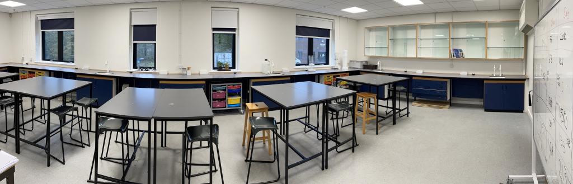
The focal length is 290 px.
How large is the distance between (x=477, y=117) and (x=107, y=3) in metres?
7.97

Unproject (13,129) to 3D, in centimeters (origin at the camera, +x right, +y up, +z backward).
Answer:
(-379, -52, -402)

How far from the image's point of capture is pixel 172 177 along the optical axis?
2.85m

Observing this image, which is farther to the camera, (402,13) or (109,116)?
(402,13)

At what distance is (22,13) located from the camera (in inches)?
302

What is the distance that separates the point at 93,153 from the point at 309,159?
2542 millimetres

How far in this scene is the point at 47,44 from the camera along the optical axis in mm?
7664

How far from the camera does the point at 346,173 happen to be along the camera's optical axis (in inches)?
118

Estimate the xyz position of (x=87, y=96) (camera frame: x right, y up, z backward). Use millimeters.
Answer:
(-4100, -92, -5957)

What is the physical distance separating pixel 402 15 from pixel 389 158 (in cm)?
542

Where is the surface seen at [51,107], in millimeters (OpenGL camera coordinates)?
(-4935, -318, -6094)

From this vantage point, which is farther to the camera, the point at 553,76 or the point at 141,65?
the point at 141,65

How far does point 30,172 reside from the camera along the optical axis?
9.44 ft

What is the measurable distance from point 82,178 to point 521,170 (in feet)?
14.5

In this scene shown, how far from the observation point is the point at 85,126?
177 inches

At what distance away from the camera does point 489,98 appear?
19.9 ft

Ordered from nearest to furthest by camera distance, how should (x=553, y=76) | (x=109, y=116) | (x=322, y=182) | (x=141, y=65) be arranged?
(x=553, y=76), (x=109, y=116), (x=322, y=182), (x=141, y=65)

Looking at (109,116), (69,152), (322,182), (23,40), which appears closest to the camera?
(109,116)

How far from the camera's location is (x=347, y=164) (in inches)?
127

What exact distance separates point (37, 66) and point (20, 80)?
3.98 metres

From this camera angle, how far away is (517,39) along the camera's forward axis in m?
6.32

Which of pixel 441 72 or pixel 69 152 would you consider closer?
pixel 69 152

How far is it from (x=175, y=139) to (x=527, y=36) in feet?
23.5
